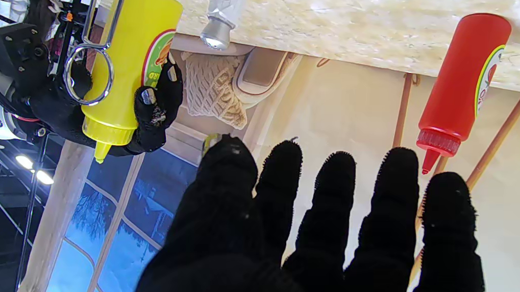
I'd like the real length of the red bottle at column 458, row 87, please.
about 158 mm
Looking at this photo, what's the depth of the silver shaker?
about 339 mm
The red bottle at column 458, row 87 and the yellow bottle at column 128, row 61: which of them is farther from the lens?
the red bottle
